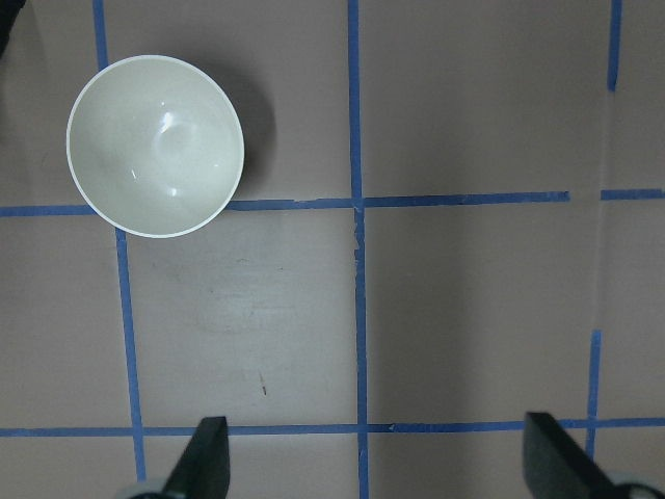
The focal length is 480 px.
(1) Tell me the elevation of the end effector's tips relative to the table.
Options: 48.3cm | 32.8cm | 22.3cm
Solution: 32.8cm
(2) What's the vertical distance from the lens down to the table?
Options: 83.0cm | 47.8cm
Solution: 47.8cm
